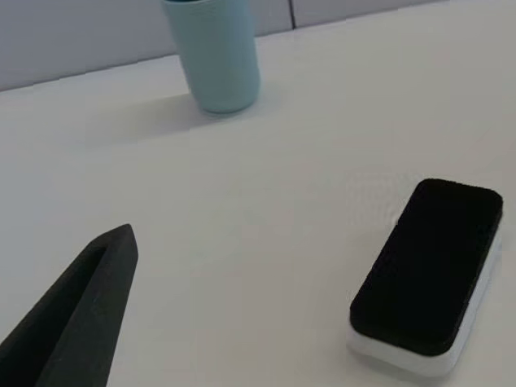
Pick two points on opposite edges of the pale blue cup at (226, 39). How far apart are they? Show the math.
Actual size ≈ 6.7 cm
Edges: (178, 52), (253, 33)
Apparent size = √((253 - 178)² + (52 - 33)²) = 77 px
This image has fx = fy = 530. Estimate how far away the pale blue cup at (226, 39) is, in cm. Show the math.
Depth = focal length × actual size / apparent size = 530 × 6.7 / 77 = 46.1 cm
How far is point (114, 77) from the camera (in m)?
0.597
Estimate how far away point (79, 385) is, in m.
0.086
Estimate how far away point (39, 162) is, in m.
0.491
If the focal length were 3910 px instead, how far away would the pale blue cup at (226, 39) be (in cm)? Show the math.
Depth = focal length × actual size / apparent size = 3910 × 6.7 / 77 = 340.2 cm
